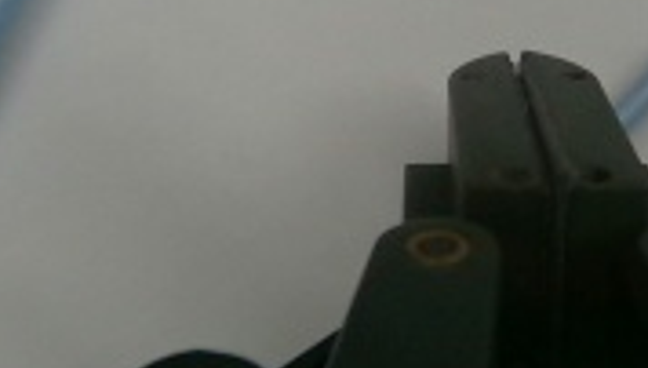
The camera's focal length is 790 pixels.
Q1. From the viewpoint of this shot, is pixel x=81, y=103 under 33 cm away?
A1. Yes

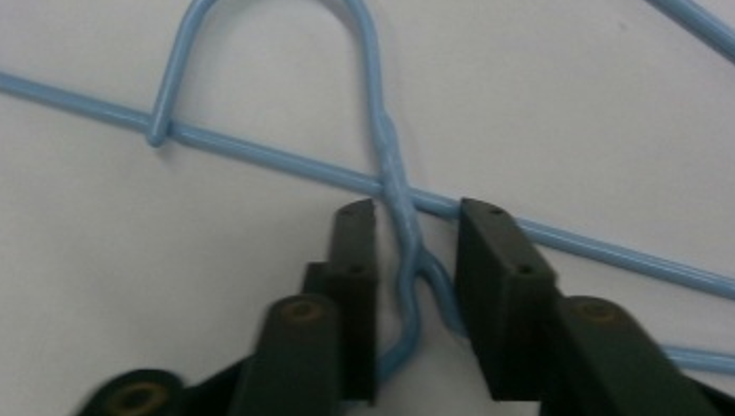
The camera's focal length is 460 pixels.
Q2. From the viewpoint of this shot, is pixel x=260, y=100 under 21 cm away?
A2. Yes

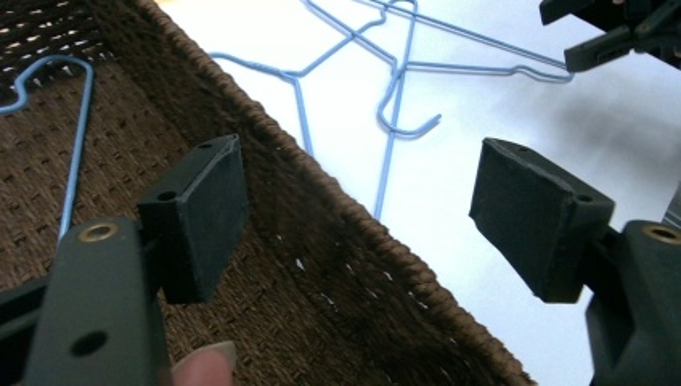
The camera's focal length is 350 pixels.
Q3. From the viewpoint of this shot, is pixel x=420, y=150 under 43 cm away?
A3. Yes

